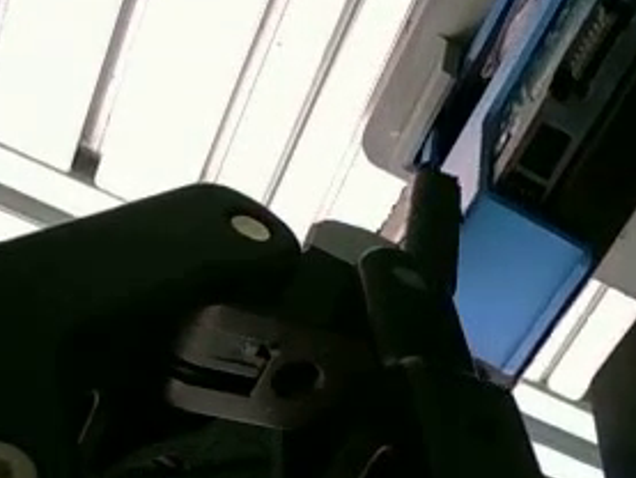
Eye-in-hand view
* **depth to the point at x=586, y=469 (metres):** 0.341
* **camera proximity the point at x=115, y=116 vs the point at x=347, y=341:** point at x=347, y=341
* **distance between the point at x=347, y=341 and the point at x=154, y=99 (metres):** 0.218
* **the point at x=5, y=272 camera range (metres):** 0.090
* **est. distance the point at x=115, y=116 to the point at x=350, y=28 (metres):** 0.082
* **range the point at x=233, y=417 to the point at x=586, y=469 (metres):** 0.271
* **closest to lens, the point at x=233, y=417 or the point at x=154, y=99:** point at x=233, y=417
* **the point at x=350, y=28 z-depth (metres):** 0.289
